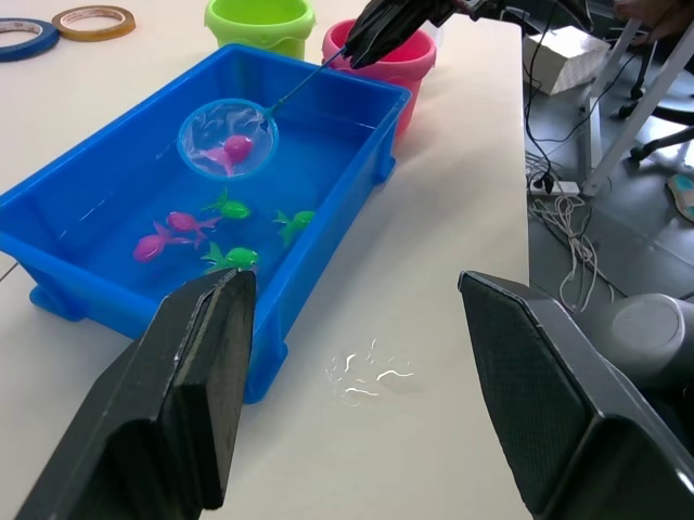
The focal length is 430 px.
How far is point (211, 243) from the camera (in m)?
0.326
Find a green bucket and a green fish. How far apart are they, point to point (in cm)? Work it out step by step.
Green bucket: at (275, 26), depth ~ 41.2 cm
Green fish: at (242, 259), depth ~ 31.3 cm
Offset in the image plane ~ 22.7 cm
Depth offset = 41.2 - 31.3 = 9.9 cm
Straight-line distance = sqrt(offset in the image plane**2 + depth offset**2) = sqrt(22.7**2 + 9.9**2) = 24.8 cm
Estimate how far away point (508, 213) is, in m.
0.412
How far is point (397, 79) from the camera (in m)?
0.393
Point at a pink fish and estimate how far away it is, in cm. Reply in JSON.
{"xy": [150, 246], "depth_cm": 31.4}
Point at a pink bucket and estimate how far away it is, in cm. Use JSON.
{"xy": [408, 64], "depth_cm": 38.2}
